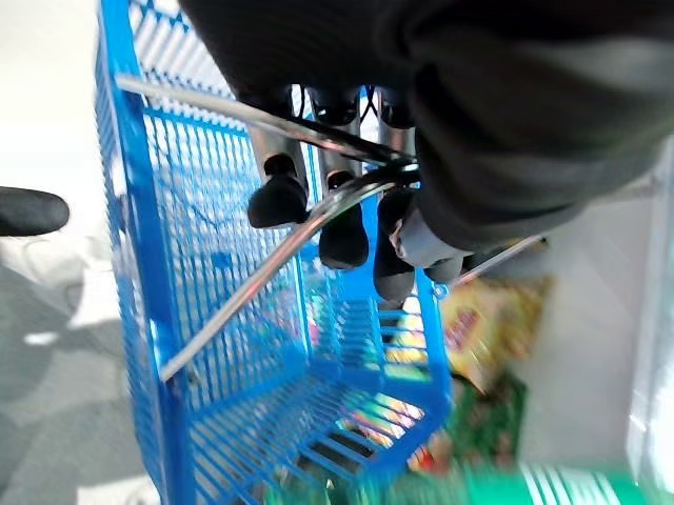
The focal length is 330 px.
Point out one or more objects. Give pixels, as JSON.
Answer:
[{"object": "handle", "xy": [264, 264]}]

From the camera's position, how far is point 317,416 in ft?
1.20

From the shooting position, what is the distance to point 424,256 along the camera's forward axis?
0.10 meters

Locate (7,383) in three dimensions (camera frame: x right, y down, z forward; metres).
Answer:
(-0.515, 0.172, 0.499)

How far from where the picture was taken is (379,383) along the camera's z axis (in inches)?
16.54

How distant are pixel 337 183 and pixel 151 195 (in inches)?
4.91

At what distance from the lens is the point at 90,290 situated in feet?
1.88

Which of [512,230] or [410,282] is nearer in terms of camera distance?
[512,230]

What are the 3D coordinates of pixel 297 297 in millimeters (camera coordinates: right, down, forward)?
(-65, 36, 459)

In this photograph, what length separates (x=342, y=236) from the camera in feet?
0.43

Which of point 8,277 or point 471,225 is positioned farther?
point 8,277

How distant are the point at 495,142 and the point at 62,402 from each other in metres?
0.73

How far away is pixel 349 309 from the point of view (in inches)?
17.90

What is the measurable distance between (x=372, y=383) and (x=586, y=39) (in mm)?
423

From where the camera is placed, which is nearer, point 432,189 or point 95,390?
point 432,189

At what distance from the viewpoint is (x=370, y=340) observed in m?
0.44

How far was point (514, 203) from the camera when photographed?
6.4 cm

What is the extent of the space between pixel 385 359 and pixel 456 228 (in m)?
0.37
